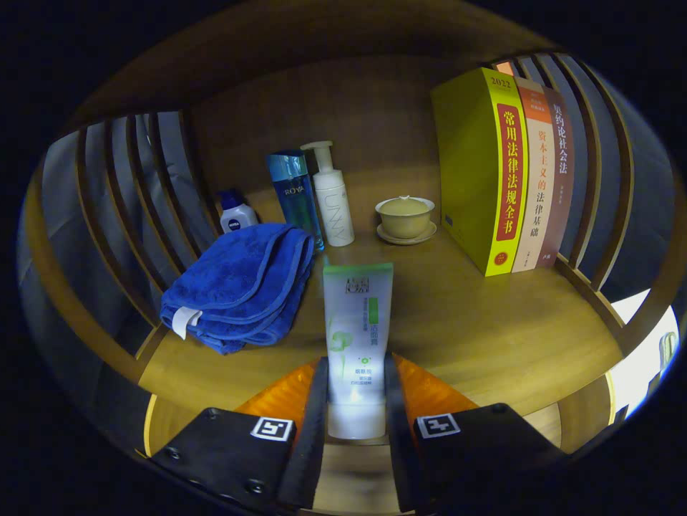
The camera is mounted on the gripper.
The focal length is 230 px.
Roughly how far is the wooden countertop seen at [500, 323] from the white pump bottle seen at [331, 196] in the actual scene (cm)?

About 32.5 centimetres, straight-line.

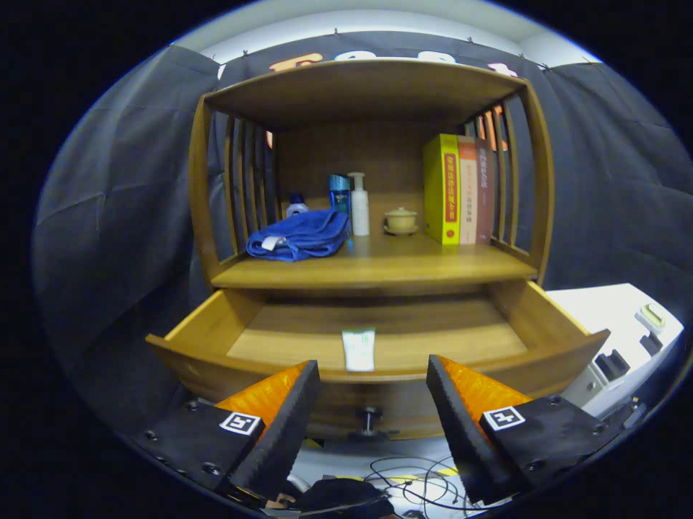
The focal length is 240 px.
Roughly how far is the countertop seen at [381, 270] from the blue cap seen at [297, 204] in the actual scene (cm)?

About 42.2 centimetres, straight-line.

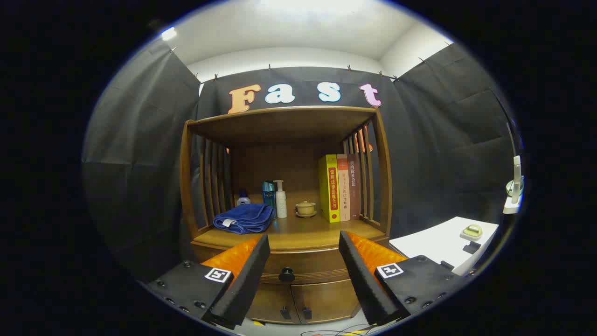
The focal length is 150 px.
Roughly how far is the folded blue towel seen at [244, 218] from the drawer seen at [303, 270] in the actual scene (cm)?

About 28.9 centimetres, straight-line.

